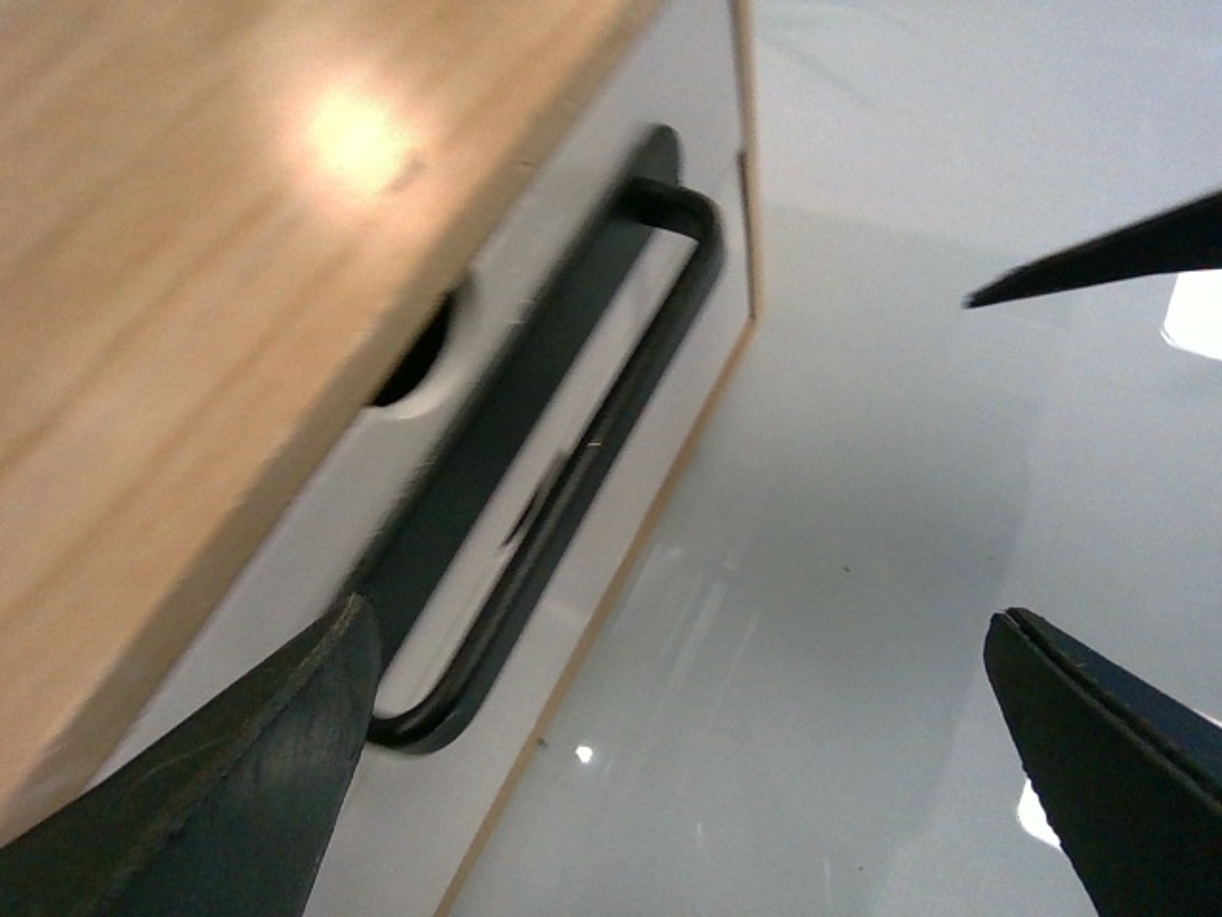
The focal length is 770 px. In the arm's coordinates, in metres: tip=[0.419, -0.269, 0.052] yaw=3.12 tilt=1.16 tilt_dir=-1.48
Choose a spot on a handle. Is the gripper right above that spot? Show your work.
Handle: pixel (659, 205)
Going straight down, the gripper lands at: (775, 877)
Gap right in the picture ≈ -0.004 m
Gap up in the picture ≈ 0.144 m
Picture right, in the arm's axes = (cos(yaw), sin(yaw)) = (cos(3.12), sin(3.12)) = (-1.000, 0.022)
Picture up, in the arm's axes = (-sin(yaw), cos(yaw)) = (-0.022, -1.000)
Move = gap right · picture right + gap up · picture up = -0.004 · (-1.000, 0.022) + 0.144 · (-0.022, -1.000) = (0.001, -0.144) m
Goal = tip + move = (0.419, -0.269) + (0.001, -0.144) = (0.420, -0.413) m
Length of the move = √(0.001² + (-0.144)²) = 0.144 m
Lined up (within 0.02 m)? 0.144 ≥ 0.02, so no
